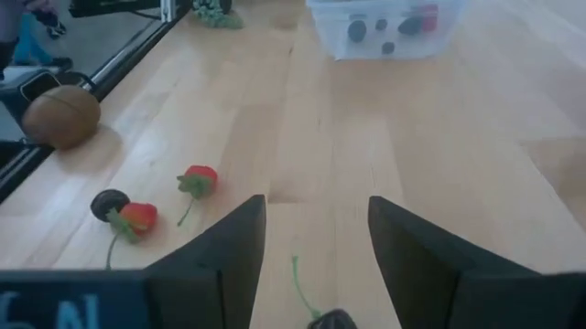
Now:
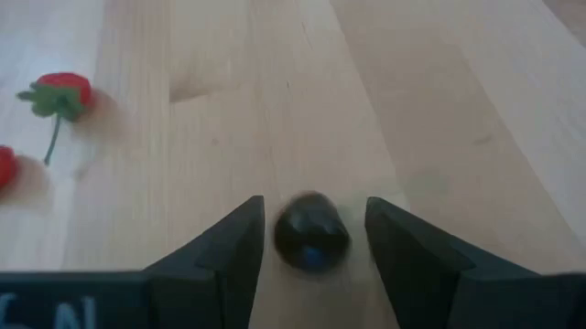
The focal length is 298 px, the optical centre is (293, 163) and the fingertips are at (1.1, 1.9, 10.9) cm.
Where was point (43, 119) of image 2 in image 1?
[182, 193]
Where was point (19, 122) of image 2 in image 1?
[162, 190]
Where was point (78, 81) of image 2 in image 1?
[212, 174]
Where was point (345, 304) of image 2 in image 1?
out of view
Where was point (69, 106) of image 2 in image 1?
[199, 188]
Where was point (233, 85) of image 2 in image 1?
[315, 200]
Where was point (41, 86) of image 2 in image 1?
[192, 173]
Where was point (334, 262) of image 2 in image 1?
out of view
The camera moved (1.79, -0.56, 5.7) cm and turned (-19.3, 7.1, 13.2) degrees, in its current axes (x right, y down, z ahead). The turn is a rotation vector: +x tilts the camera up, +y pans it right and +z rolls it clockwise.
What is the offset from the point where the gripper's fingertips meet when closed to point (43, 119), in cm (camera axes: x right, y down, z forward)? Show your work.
Match in image 1: (182, 193)
Lens distortion: small
With the camera's turn undone = (182, 193) rotated by (19.3, -7.1, -13.2) degrees = (135, 122)
Parallax in x = 135 − 43 = 92 px
Pixels from centre = 135 − 293 = -158 px
Depth = (focal length × move right − pixels from centre × move ahead) ÷ parallax = (298 × 1.79 − (-158) × 5.7) ÷ 92 = (533.42 − (-900.6)) ÷ 92 = 1434.02 ÷ 92 = 15.6 cm
Right of the camera ≈ -13.3 cm
Down from the camera ≈ -2.3 cm
From the fingertips = (right, down, depth) − fingertips = (-13.3, -2.3, 15.6) − (1.1, 1.9, 10.9) = (-14.4, -4.2, 4.7) cm
Would closing now pinch that exact spot? no
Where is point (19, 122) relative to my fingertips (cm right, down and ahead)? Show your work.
Match in image 1: (162, 190)
Lens distortion: small
With the camera's turn undone = (162, 190) rotated by (19.3, -7.1, -13.2) degrees = (112, 124)
Parallax in x = 112 − 19 = 93 px
Pixels from centre = 112 − 293 = -181 px
Depth = (focal length × move right − pixels from centre × move ahead) ÷ parallax = (298 × 1.79 − (-181) × 5.7) ÷ 93 = (533.42 − (-1031.7)) ÷ 93 = 1565.12 ÷ 93 = 16.8 cm
Right of the camera ≈ -15.7 cm
Down from the camera ≈ -2.4 cm
From the fingertips = (right, down, depth) − fingertips = (-15.7, -2.4, 16.8) − (1.1, 1.9, 10.9) = (-16.8, -4.3, 5.9) cm
Would closing now pinch that exact spot? no
